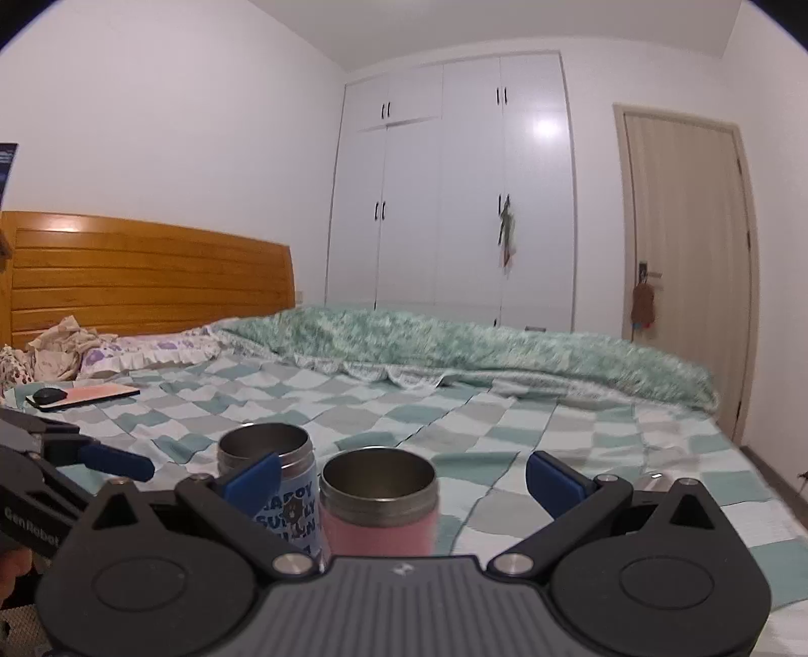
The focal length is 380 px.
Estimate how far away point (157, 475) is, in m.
0.38
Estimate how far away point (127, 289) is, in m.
1.26
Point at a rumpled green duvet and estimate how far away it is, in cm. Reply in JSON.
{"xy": [505, 349], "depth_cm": 105.7}
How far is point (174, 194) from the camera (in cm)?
149.9
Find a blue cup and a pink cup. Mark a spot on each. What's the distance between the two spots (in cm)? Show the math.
Blue cup: at (295, 504), depth ~ 26.5 cm
Pink cup: at (379, 511), depth ~ 20.8 cm
Offset across the image ~ 7.2 cm
Depth offset = 26.5 - 20.8 = 5.7 cm
Straight-line distance = sqrt(offset across the image**2 + depth offset**2) = sqrt(7.2**2 + 5.7**2) = 9.2 cm
